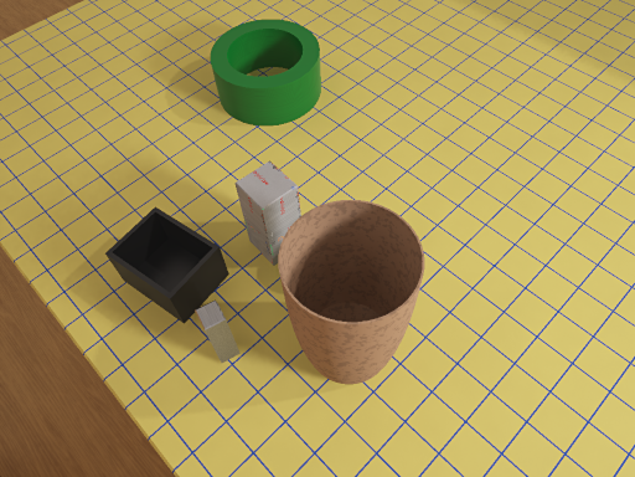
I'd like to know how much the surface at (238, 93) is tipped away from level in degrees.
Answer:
90
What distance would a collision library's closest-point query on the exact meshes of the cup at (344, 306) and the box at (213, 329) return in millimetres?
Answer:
42
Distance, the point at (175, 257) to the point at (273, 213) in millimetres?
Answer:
110
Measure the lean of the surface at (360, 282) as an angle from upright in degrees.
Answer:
7
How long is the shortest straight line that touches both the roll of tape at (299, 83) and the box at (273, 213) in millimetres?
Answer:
119
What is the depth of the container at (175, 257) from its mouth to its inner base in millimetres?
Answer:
38
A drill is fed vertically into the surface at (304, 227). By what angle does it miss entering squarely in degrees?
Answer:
90
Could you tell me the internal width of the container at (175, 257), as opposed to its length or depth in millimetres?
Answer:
47
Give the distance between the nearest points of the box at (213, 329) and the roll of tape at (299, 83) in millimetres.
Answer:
228
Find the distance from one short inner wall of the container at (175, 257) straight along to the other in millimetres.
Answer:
62
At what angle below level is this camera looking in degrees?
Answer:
56
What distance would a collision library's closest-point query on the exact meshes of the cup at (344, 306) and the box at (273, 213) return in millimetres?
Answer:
51
